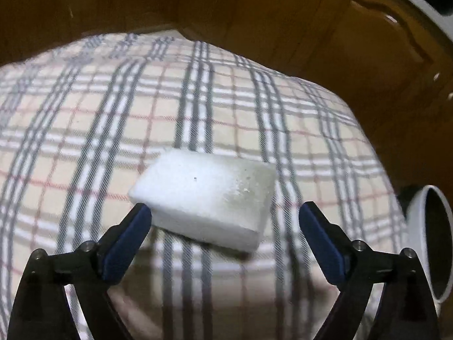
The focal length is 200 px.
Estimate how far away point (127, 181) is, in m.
0.136
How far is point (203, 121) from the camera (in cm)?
18.1
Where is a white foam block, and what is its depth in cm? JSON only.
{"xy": [203, 197], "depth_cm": 11.3}
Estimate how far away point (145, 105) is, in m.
0.176
